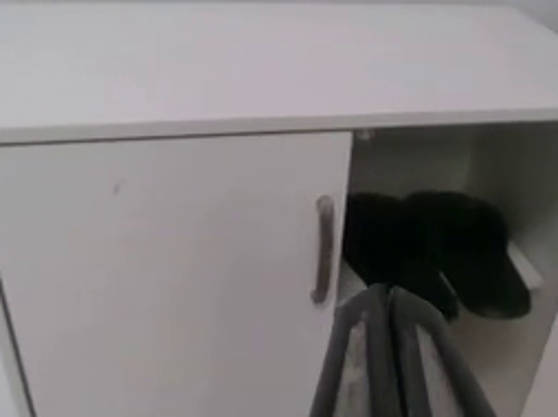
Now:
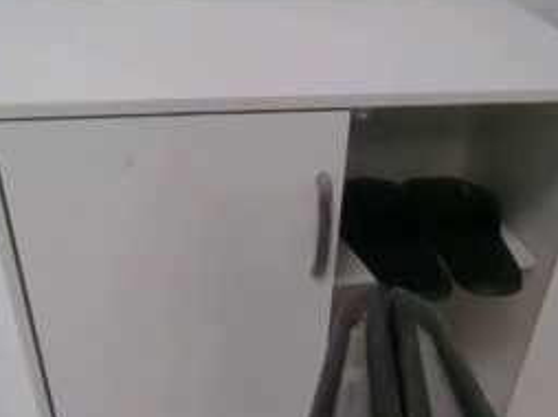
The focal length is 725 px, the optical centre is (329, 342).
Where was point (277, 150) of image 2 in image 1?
[276, 172]
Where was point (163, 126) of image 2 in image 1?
[154, 148]
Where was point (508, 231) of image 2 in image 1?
[515, 249]
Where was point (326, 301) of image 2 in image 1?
[327, 324]
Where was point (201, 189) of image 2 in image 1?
[194, 214]
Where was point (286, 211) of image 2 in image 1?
[285, 236]
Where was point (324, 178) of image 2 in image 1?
[325, 202]
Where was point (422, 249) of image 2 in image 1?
[427, 268]
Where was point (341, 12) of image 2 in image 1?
[342, 23]
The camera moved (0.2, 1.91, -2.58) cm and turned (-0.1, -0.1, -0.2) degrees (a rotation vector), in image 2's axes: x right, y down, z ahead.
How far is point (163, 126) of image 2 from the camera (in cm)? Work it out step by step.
Match in image 1: (154, 148)
Lens distortion: small
With the camera's turn undone = (154, 148) rotated by (0.1, 0.1, 0.2) degrees = (156, 146)
Parallax in y = 146 - 126 = 20 px
Pixels from centre = 146 - 342 = -196 px
Depth = (focal length * move down - pixels from centre * move ahead) / parallax = (725 * 1.91 - (-196) * (-2.58)) / 20 = (1384.75 - 505.68) / 20 = 879.07 / 20 = 44.0 cm
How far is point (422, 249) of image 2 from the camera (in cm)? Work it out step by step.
Match in image 1: (427, 268)
Lens distortion: small
With the camera's turn undone = (427, 268) rotated by (0.1, 0.1, 0.2) degrees = (429, 267)
Parallax in y = 267 - 249 = 18 px
Pixels from centre = 267 - 342 = -75 px
Depth = (focal length * move down - pixels from centre * move ahead) / parallax = (725 * 1.91 - (-75) * (-2.58)) / 18 = (1384.75 - 193.5) / 18 = 1191.25 / 18 = 66.2 cm
